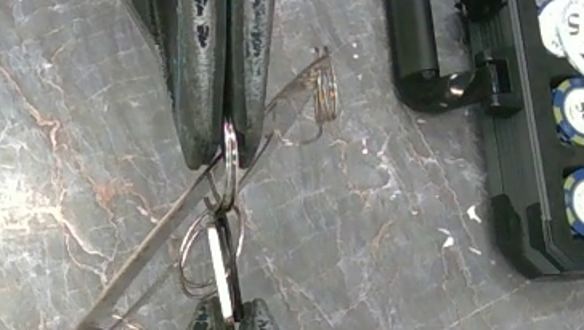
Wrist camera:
If I'm looking through this camera, how far away is point 158,85? Reply in plain English.
=> The camera is 388 mm from point 158,85.
In this picture, how far from the camera is point 502,120? Reply in plain English.
=> It's 403 mm away.
Which one's further back, point 243,124 or point 384,85? Reply in plain English.
=> I think point 384,85.
